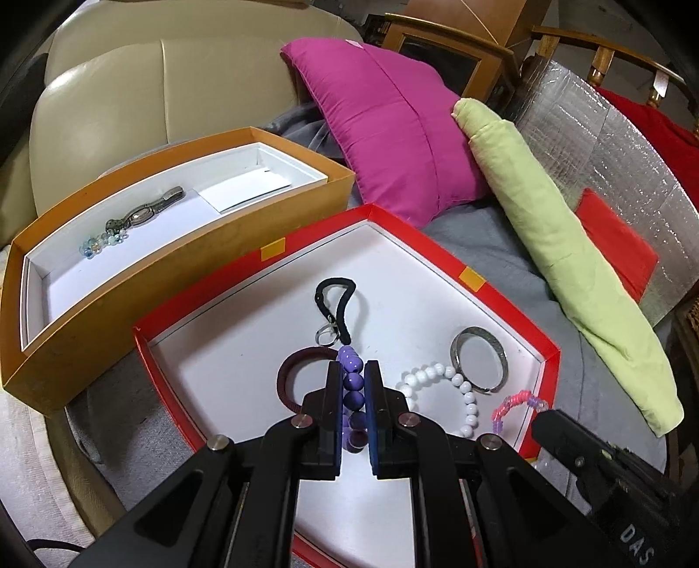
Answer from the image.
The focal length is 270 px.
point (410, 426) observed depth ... 7.5cm
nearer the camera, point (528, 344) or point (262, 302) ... point (262, 302)
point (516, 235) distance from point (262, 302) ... 42.9cm
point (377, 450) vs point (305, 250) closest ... point (377, 450)
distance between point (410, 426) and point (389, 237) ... 24.3cm
